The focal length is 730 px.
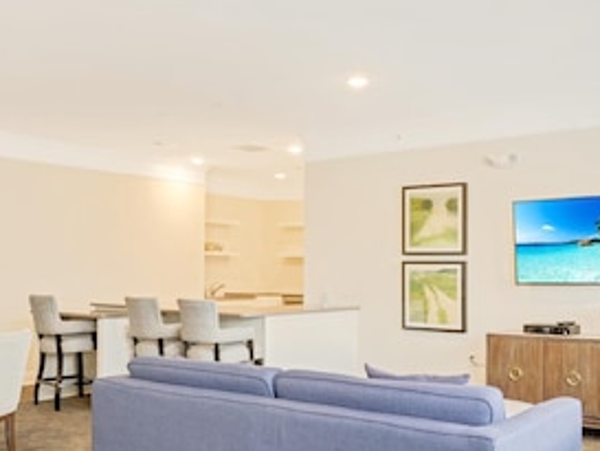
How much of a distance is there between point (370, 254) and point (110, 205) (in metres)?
3.08

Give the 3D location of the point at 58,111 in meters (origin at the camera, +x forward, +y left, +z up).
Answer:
(6.33, 2.03, 0.95)

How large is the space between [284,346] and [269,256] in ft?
15.9

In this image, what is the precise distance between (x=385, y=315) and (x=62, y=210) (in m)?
3.57

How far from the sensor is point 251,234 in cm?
1083

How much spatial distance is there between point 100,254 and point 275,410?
5.74 m

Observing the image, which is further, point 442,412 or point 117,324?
point 117,324

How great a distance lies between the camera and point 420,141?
266 inches

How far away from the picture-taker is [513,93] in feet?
18.6

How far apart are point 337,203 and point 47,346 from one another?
3020 millimetres

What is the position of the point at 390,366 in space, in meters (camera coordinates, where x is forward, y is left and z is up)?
(6.86, -0.86, -1.34)

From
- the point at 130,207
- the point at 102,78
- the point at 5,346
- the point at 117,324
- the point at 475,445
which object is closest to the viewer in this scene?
the point at 475,445

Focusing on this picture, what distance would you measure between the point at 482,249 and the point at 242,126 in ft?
8.04

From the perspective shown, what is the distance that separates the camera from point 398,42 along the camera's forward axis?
4454 mm

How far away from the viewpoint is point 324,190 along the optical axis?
291 inches

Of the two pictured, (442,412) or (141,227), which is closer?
(442,412)

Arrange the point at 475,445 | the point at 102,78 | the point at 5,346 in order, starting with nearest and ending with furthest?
the point at 475,445 < the point at 5,346 < the point at 102,78

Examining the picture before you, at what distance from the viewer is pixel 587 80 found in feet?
17.3

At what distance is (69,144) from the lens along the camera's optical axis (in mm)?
7808

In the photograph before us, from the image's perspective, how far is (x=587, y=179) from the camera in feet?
19.0

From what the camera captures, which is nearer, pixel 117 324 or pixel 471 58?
pixel 471 58

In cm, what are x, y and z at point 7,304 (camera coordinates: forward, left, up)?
(729, 287, -79)

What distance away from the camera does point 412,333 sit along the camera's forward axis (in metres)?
6.71
